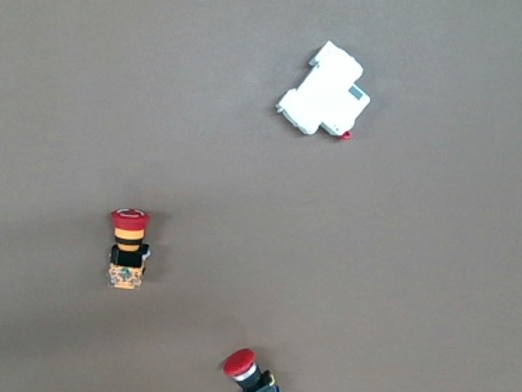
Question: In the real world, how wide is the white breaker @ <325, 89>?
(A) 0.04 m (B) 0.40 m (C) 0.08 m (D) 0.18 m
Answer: (C) 0.08 m

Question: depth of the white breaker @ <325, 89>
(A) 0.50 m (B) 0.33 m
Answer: (A) 0.50 m

